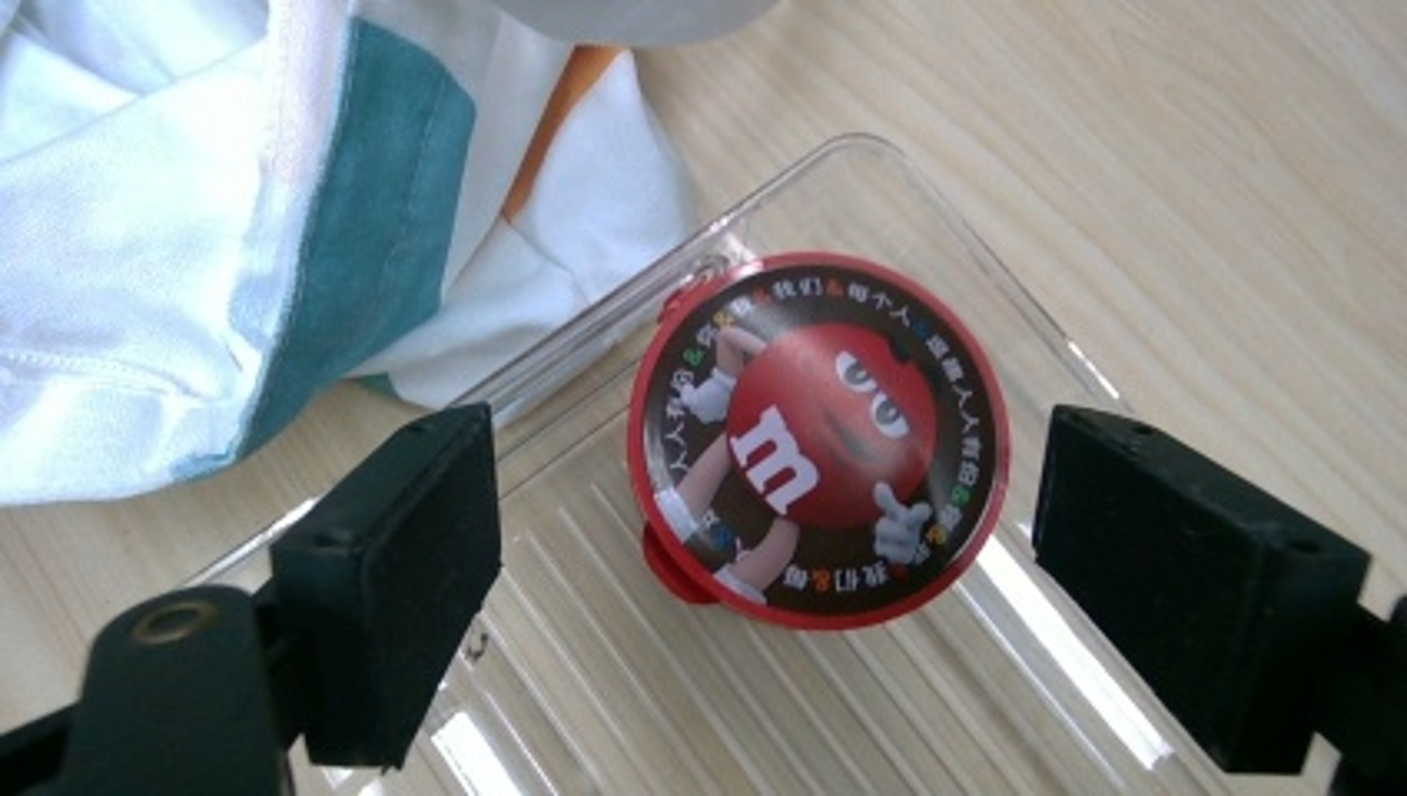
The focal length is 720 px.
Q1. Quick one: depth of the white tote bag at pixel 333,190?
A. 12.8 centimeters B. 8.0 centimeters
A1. A. 12.8 centimeters

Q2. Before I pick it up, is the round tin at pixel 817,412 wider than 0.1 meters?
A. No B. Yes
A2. A. No

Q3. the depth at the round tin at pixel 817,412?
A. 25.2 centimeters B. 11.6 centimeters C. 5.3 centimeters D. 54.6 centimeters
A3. B. 11.6 centimeters

